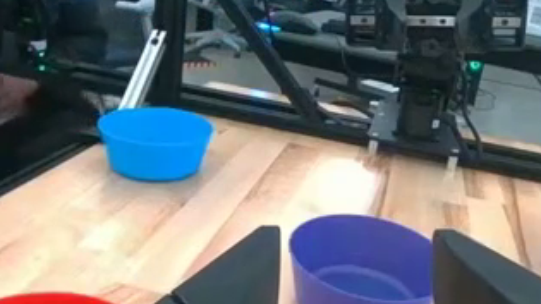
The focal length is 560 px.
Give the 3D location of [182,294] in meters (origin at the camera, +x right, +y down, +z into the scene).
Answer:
(-0.011, 0.019, 0.076)

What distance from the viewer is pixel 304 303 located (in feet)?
1.278

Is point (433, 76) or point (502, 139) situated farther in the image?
point (502, 139)

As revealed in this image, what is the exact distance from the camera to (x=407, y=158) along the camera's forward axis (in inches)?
28.95

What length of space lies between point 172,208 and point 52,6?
1.620 ft

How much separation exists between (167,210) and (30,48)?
48.8 cm

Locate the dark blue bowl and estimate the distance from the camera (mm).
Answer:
[361,277], 450 mm

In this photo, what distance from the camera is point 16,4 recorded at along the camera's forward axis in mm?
862

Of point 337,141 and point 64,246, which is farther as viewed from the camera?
point 337,141

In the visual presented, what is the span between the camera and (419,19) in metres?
0.565

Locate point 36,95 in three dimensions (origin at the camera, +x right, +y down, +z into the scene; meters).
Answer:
(-0.354, -0.087, 0.884)

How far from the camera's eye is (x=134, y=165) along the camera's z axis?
1.879 feet

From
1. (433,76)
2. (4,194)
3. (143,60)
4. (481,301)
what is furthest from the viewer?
(143,60)

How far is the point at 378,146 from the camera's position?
761mm

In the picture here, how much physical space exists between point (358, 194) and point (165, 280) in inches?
10.19

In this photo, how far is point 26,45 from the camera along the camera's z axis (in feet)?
2.875

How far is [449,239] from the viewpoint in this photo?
0.097 meters

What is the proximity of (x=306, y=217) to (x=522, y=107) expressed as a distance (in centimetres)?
454.9
